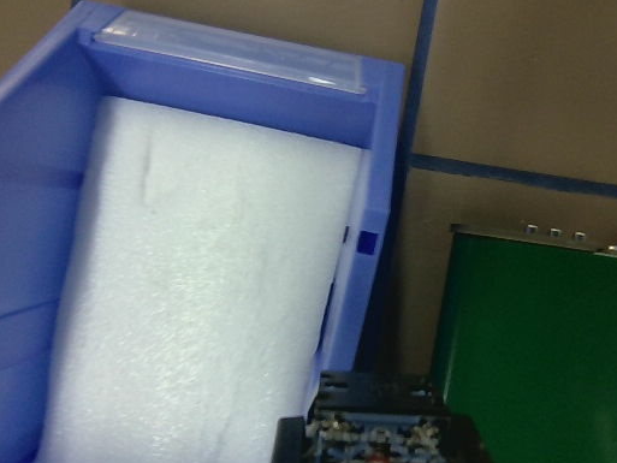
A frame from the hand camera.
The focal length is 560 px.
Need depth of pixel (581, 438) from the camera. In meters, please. It's roughly 0.315 m from the lens.
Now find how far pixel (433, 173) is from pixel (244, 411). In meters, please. Roughly 0.205 m.
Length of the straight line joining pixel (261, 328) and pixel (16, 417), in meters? Close to 0.157 m.
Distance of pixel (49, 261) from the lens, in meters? Roughly 0.345 m from the viewpoint.
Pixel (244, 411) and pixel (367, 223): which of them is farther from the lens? Pixel (244, 411) lies farther out.
